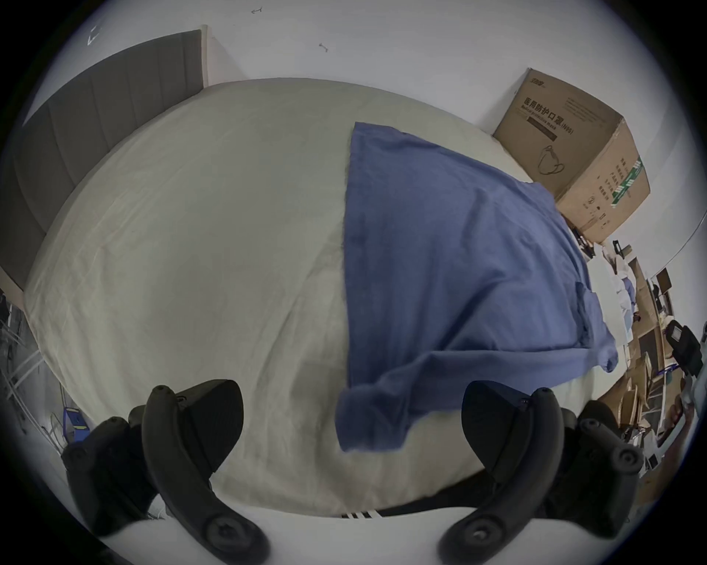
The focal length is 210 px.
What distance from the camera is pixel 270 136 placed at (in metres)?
0.268

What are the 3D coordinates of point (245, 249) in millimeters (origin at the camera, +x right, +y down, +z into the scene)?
(-93, -29, 162)

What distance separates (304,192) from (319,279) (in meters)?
0.111

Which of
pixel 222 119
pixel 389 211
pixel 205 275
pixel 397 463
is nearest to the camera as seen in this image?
pixel 397 463

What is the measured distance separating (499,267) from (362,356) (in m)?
0.189

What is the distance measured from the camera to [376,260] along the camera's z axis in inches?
6.87

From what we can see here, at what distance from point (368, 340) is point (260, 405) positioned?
0.282 feet

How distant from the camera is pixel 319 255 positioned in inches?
6.84

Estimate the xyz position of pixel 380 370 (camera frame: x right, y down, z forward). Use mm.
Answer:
(18, 60, 135)

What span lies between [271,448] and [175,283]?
0.147 metres

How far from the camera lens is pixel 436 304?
0.548 feet

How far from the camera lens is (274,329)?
0.137m

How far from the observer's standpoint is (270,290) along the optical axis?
150mm

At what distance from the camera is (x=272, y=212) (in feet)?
0.616

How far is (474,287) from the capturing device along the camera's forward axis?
7.21 inches

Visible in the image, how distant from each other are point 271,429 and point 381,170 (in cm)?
29.7

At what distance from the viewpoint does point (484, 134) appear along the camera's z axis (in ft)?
2.224

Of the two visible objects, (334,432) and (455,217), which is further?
(455,217)

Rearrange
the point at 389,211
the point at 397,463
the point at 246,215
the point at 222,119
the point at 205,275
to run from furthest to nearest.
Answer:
the point at 222,119, the point at 389,211, the point at 246,215, the point at 205,275, the point at 397,463

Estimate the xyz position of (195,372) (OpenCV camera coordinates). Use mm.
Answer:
(-109, 61, 108)

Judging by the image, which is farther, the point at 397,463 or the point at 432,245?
the point at 432,245

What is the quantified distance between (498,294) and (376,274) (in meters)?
0.131

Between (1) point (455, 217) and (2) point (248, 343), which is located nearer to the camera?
(2) point (248, 343)
